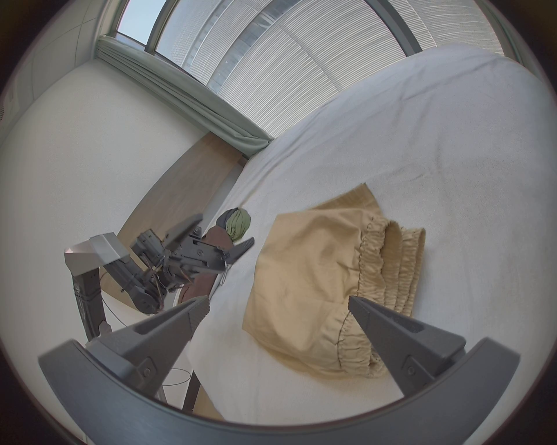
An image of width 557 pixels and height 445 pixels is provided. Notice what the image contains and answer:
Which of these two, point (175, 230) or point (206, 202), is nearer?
point (175, 230)

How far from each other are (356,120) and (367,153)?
8.29 inches

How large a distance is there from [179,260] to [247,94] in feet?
4.341

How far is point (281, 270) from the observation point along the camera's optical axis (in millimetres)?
233

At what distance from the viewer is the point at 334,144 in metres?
0.392

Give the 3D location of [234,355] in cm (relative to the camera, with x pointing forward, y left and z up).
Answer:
(22.4, 8.2, -25.3)

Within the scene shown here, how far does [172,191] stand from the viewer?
2.962 feet

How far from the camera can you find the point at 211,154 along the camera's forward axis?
1161 mm

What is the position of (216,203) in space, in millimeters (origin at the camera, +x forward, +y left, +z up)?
(1109, 472, 151)

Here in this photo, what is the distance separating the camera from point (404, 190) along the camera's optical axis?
0.172 m

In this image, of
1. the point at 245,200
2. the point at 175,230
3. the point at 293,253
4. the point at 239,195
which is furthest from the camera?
the point at 239,195

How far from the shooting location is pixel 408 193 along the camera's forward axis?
0.544 ft

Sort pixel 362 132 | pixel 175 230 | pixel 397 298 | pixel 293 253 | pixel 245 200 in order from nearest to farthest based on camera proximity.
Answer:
pixel 397 298 → pixel 175 230 → pixel 293 253 → pixel 362 132 → pixel 245 200

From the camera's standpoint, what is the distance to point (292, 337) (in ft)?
0.509

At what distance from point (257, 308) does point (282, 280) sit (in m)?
0.060

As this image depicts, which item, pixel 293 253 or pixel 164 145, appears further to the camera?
pixel 164 145

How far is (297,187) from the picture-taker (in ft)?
1.322

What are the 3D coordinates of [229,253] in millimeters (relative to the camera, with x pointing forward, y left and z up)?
(250, 82, -53)

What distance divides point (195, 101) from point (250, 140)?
590 mm

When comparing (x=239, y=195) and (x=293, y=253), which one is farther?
(x=239, y=195)

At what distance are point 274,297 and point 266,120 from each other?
134.1cm

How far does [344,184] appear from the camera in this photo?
0.275 m

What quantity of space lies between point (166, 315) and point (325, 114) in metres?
0.880
